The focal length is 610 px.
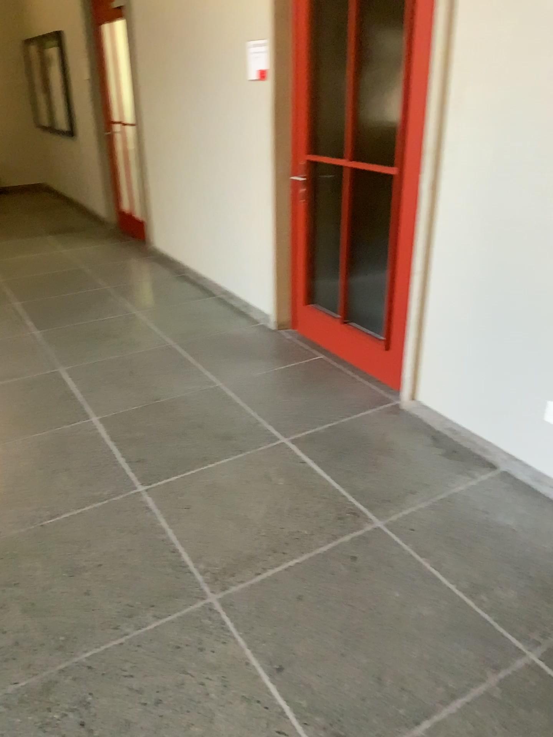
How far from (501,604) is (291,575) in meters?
0.67

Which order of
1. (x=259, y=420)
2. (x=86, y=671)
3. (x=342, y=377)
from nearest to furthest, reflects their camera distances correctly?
(x=86, y=671) < (x=259, y=420) < (x=342, y=377)

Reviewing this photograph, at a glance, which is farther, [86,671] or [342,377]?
[342,377]

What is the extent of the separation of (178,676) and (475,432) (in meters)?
1.62

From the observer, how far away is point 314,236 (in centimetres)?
356

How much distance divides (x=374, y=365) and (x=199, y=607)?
175 centimetres

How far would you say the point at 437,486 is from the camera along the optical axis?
2488 millimetres

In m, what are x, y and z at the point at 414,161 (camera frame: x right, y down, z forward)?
(0.60, -0.86, 2.66)

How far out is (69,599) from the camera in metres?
1.97

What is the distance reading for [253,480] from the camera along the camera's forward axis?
8.34 feet

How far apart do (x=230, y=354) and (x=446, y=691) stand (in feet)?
7.79

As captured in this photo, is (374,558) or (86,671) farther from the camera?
(374,558)

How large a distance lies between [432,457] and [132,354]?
76.1 inches

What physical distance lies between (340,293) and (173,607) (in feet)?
6.60

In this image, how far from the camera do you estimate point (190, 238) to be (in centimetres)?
494

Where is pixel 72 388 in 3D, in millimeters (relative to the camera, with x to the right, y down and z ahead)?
(-1098, 152, 3312)

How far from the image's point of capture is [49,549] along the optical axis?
2178 mm

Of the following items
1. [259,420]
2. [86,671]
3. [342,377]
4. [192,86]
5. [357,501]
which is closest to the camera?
[86,671]

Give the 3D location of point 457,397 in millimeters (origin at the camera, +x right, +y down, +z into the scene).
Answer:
(822, 166, 2762)

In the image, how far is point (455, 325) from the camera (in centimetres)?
268

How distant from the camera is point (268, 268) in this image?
396 centimetres

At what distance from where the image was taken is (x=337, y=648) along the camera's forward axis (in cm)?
179

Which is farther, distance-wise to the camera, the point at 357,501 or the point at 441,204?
the point at 441,204
